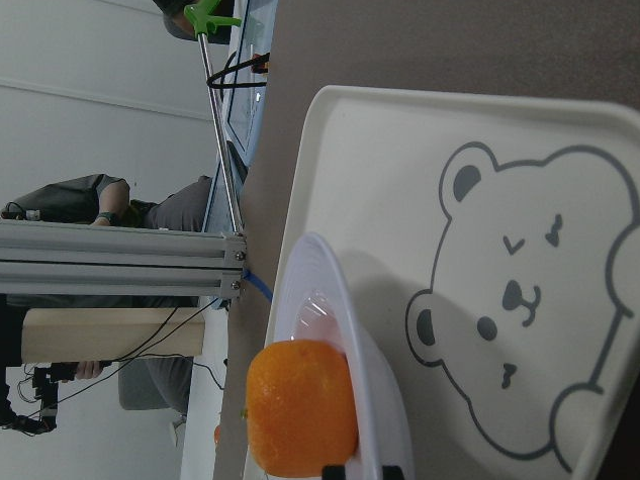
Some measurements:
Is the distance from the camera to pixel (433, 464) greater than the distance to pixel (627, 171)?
yes
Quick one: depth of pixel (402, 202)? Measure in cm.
24.8
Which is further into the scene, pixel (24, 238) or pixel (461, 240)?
pixel (24, 238)
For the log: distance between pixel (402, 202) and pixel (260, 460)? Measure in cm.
14.3
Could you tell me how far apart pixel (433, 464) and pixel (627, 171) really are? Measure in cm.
14.8
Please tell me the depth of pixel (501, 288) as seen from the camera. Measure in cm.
18.2
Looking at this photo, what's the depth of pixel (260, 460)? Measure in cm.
20.6
